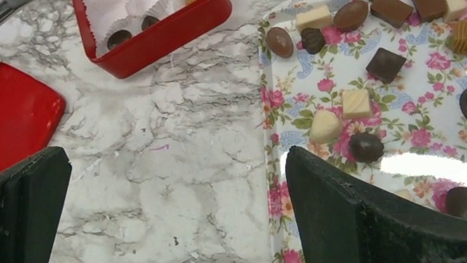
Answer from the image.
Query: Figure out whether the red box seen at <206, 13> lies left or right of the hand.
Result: Going by the photo, right.
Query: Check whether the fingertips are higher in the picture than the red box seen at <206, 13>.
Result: No.
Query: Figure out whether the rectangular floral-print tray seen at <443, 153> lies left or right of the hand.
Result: Going by the photo, right.
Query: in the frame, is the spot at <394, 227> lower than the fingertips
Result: Yes.
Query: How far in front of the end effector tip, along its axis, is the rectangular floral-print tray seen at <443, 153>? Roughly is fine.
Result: 10 centimetres or so.
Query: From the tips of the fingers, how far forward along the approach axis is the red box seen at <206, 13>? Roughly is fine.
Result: Roughly 29 centimetres.
